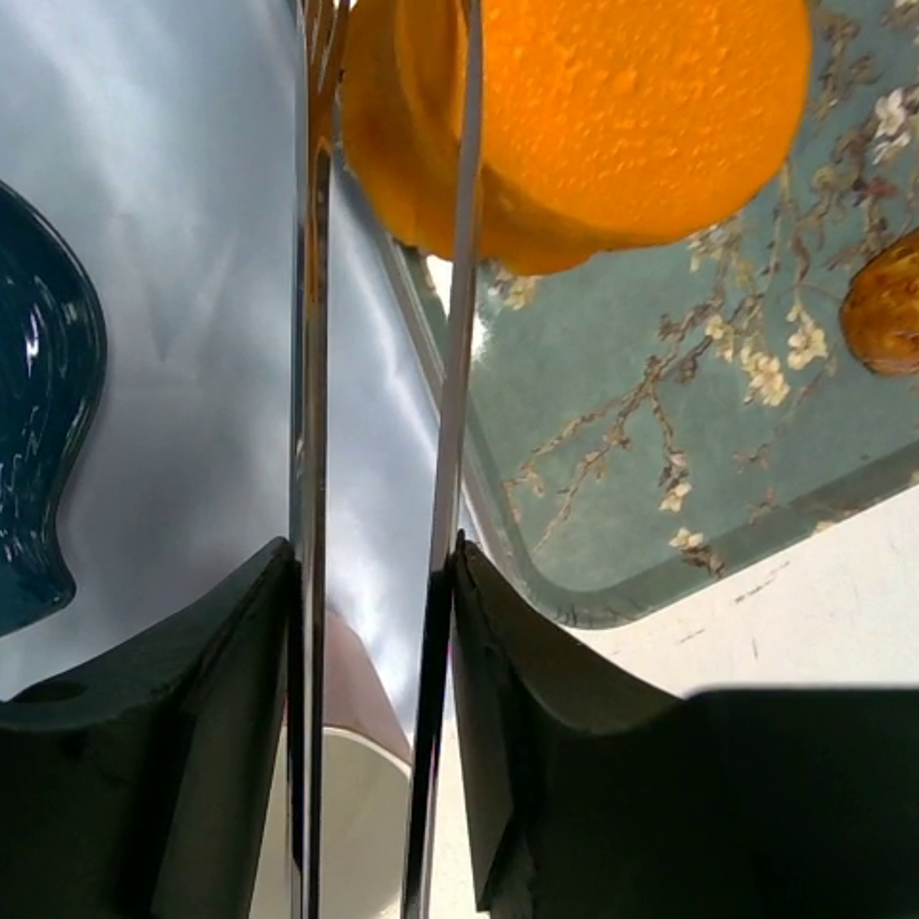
The gripper's remaining advance to be level with the bread at [634, 115] is 109mm.
The left/right displacement of the bread at [634, 115] relative to the tool tip is 64mm right.
